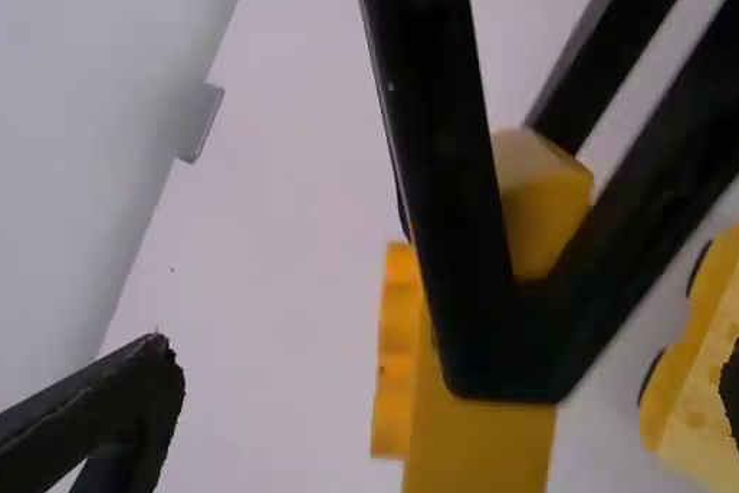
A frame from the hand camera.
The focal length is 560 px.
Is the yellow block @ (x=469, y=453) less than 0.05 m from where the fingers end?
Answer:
Yes
